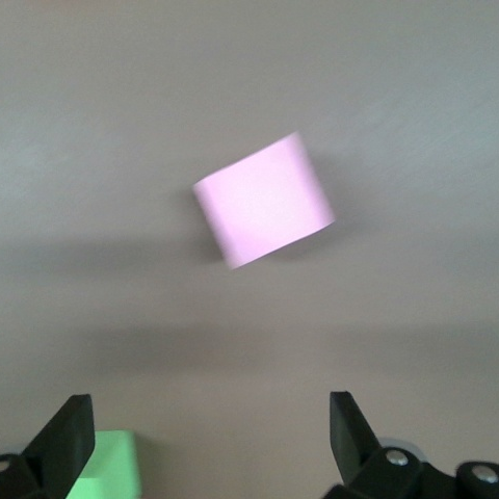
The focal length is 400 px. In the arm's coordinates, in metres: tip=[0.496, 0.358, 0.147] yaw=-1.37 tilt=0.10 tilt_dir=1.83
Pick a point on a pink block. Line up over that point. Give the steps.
Pink block: pixel (263, 203)
Where the gripper would land: (242, 304)
Error right in the picture ≈ 0.019 m
Error up in the picture ≈ 0.078 m
Picture right, in the arm's axes = (cos(yaw), sin(yaw)) = (cos(-1.37), sin(-1.37)) = (0.199, -0.980)
Picture up, in the arm's axes = (-sin(yaw), cos(yaw)) = (0.980, 0.199)
Move = error right × picture right + error up × picture up = 0.019 × (0.199, -0.980) + 0.078 × (0.980, 0.199) = (0.080, -0.003) m
New position = tip + move = (0.496, 0.358) + (0.080, -0.003) = (0.576, 0.355) m
Length of the move = √(0.080² + (-0.003)²) = 0.080 m
Lined up to begin with (within 0.02 m)? 0.080 ≥ 0.02, so no
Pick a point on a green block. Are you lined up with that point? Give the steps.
Green block: pixel (108, 477)
Where the gripper would land: (242, 304)
Error right in the picture ≈ -0.092 m
Error up in the picture ≈ -0.111 m
Picture right, in the arm's axes = (cos(yaw), sin(yaw)) = (cos(-1.37), sin(-1.37)) = (0.199, -0.980)
Picture up, in the arm's axes = (-sin(yaw), cos(yaw)) = (0.980, 0.199)
Move = error right × picture right + error up × picture up = -0.092 × (0.199, -0.980) + (-0.111) × (0.980, 0.199) = (-0.127, 0.068) m
New position = tip + move = (0.496, 0.358) + (-0.127, 0.068) = (0.369, 0.426) m
Length of the move = √((-0.127)² + 0.068²) = 0.144 m
Lined up (within 0.02 m)? 0.144 ≥ 0.02, so no
